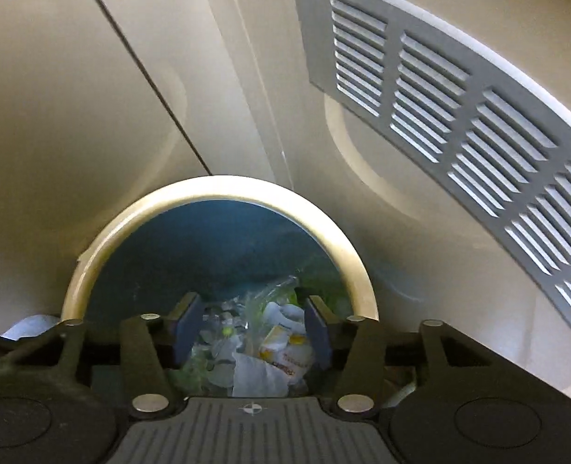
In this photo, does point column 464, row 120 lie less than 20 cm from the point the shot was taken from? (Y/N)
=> Y.
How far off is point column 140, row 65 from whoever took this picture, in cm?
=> About 23.0 cm.
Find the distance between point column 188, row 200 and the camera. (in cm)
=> I'd estimate 32.2 cm.
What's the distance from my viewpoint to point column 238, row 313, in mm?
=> The depth is 462 mm.
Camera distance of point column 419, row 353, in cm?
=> Point column 419, row 353 sits about 8.2 cm away.
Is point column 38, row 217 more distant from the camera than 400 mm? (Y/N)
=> N.
